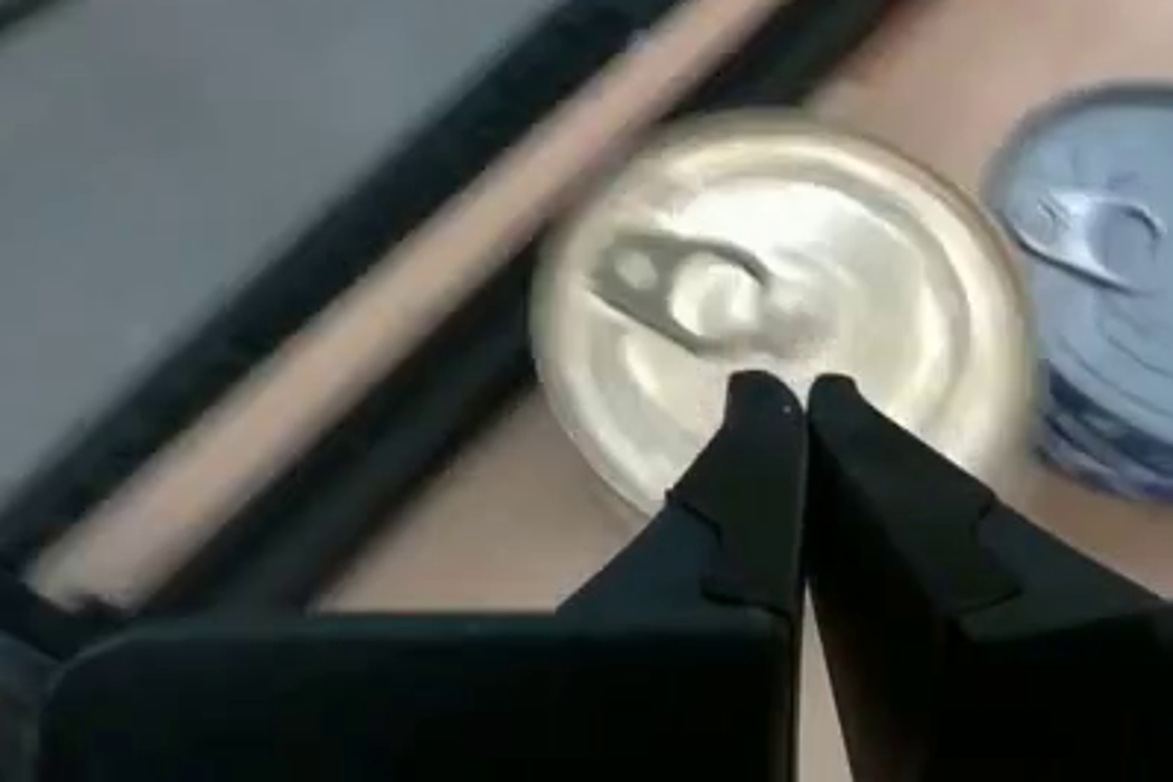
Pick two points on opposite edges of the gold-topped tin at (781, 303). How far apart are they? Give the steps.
Real size: about 8.9 cm
Edges: (534, 332), (1018, 277)
Size in pixels = sqrt((1018 - 534)^2 + (332 - 277)^2) = 487 px
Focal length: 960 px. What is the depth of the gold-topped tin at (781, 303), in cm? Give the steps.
Distance = focal length * real size / size in pixels = 960 * 8.9 / 487 = 17.5 cm
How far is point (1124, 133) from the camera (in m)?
0.21
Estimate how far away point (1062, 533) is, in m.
0.20
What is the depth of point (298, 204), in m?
1.25
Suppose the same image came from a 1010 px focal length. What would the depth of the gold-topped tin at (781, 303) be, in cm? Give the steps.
Distance = focal length * real size / size in pixels = 1010 * 8.9 / 487 = 18.5 cm
